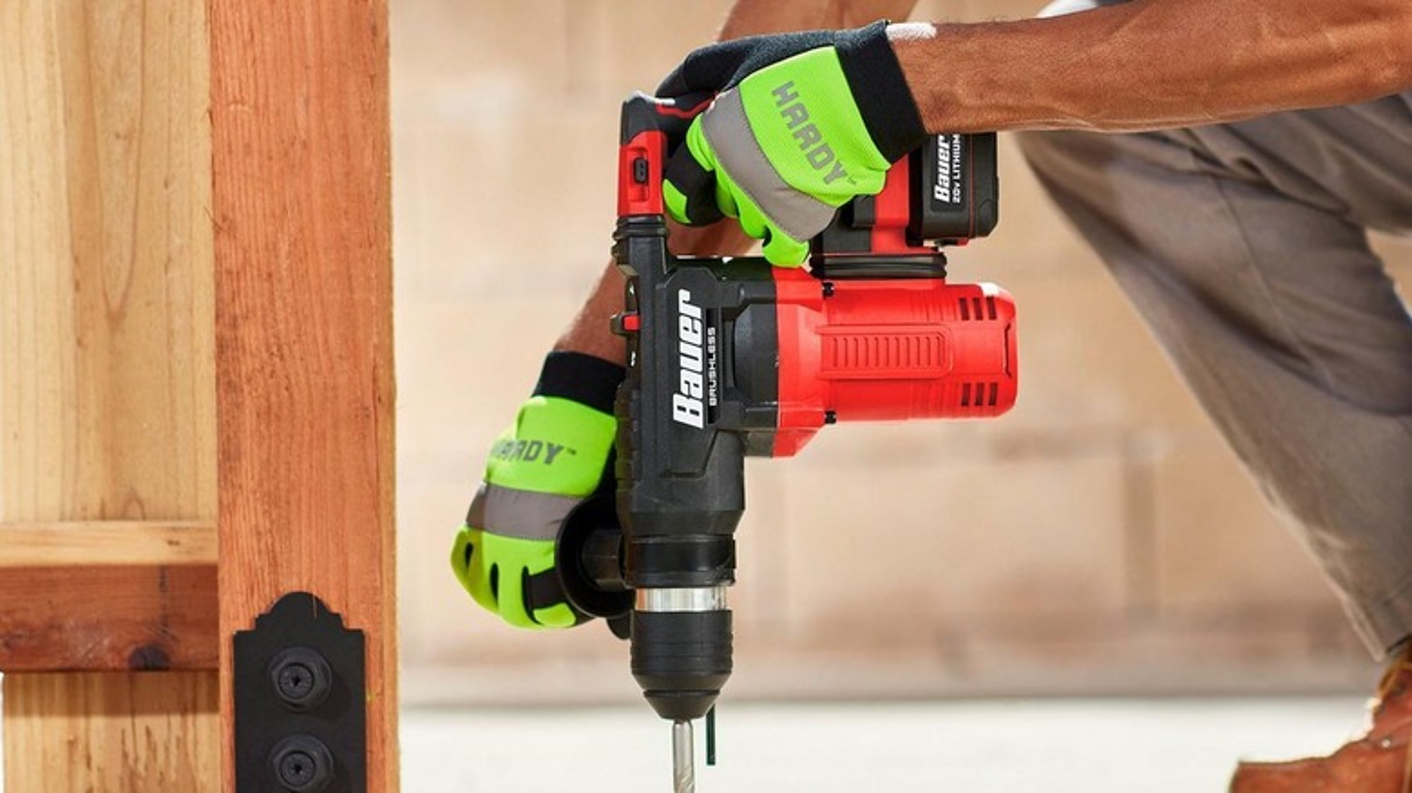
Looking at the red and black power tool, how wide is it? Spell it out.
twenty-three centimetres

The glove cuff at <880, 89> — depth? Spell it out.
one hundred thirty-six centimetres

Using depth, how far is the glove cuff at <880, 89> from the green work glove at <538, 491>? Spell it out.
thirty-five centimetres

